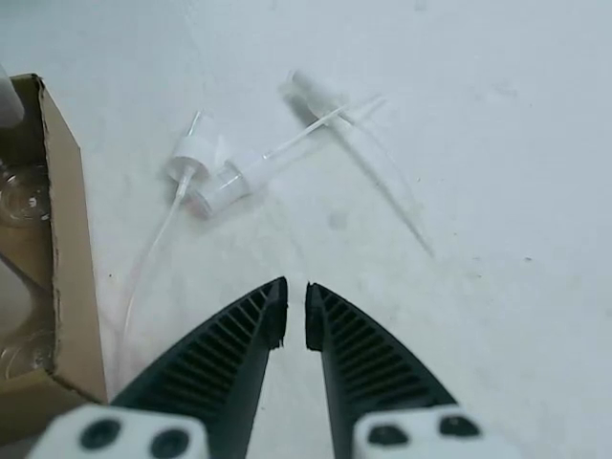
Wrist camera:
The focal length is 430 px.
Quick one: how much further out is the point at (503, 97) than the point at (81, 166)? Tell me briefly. It's 50 millimetres deeper.
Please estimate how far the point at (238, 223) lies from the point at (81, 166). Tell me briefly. Somewhere around 100 millimetres.
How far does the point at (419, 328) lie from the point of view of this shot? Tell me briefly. 211 millimetres.
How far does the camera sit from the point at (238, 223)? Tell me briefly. Looks like 239 millimetres.
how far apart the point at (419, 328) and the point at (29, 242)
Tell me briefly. Estimated: 204 millimetres.
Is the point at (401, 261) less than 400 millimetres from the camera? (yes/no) Yes
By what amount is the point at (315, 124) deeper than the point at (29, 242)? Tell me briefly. Roughly 50 millimetres.
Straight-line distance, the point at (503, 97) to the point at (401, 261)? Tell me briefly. About 157 millimetres.
